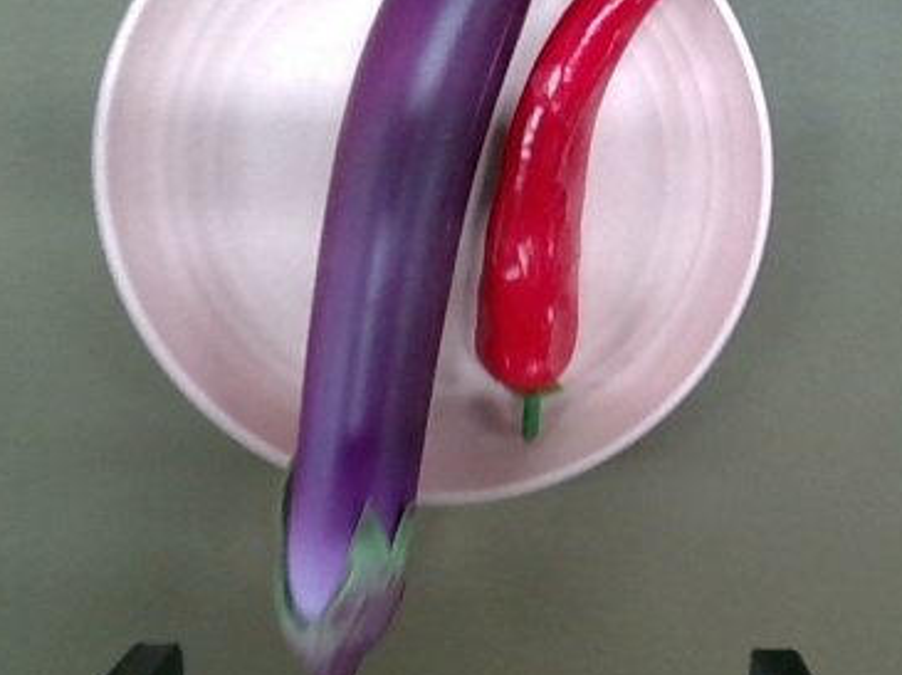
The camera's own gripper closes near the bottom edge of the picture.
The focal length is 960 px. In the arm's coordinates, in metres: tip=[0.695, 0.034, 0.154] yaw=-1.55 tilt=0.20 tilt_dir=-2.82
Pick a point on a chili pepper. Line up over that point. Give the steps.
Chili pepper: at (527, 332)
Spot straight below the gripper: (471, 364)
Offset right in the image ~ 0.017 m
Offset up in the image ~ 0.016 m
Image right, in the arm's axes = (cos(yaw), sin(yaw)) = (cos(-1.55), sin(-1.55)) = (0.021, -1.000)
Image up, in the arm's axes = (-sin(yaw), cos(yaw)) = (1.000, 0.021)
Move = offset right * image right + offset up * image up = 0.017 * (0.021, -1.000) + 0.016 * (1.000, 0.021) = (0.016, -0.017) m
Goal = tip + move = (0.695, 0.034) + (0.016, -0.017) = (0.711, 0.017) m
Length of the move = sqrt(0.016**2 + (-0.017)**2) = 0.023 m
Lined up already (within 0.02 m)? 0.023 >= 0.02, so no
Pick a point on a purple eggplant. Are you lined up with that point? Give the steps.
Purple eggplant: at (451, 21)
Spot straight below the gripper: (471, 364)
Offset right in the image ~ -0.002 m
Offset up in the image ~ 0.108 m
Image right, in the arm's axes = (cos(yaw), sin(yaw)) = (cos(-1.55), sin(-1.55)) = (0.021, -1.000)
Image up, in the arm's axes = (-sin(yaw), cos(yaw)) = (1.000, 0.021)
Move = offset right * image right + offset up * image up = -0.002 * (0.021, -1.000) + 0.108 * (1.000, 0.021) = (0.108, 0.004) m
Goal = tip + move = (0.695, 0.034) + (0.108, 0.004) = (0.803, 0.038) m
Length of the move = sqrt(0.108**2 + 0.004**2) = 0.108 m
Lined up (within 0.02 m)? 0.108 >= 0.02, so no
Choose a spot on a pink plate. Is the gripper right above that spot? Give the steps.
Pink plate: at (240, 35)
Spot straight below the gripper: (471, 364)
Offset right in the image ~ -0.064 m
Offset up in the image ~ 0.105 m
Image right, in the arm's axes = (cos(yaw), sin(yaw)) = (cos(-1.55), sin(-1.55)) = (0.021, -1.000)
Image up, in the arm's axes = (-sin(yaw), cos(yaw)) = (1.000, 0.021)
Move = offset right * image right + offset up * image up = -0.064 * (0.021, -1.000) + 0.105 * (1.000, 0.021) = (0.104, 0.066) m
Goal = tip + move = (0.695, 0.034) + (0.104, 0.066) = (0.799, 0.100) m
Length of the move = sqrt(0.104**2 + 0.066**2) = 0.123 m
Lined up (within 0.02 m)? 0.123 >= 0.02, so no
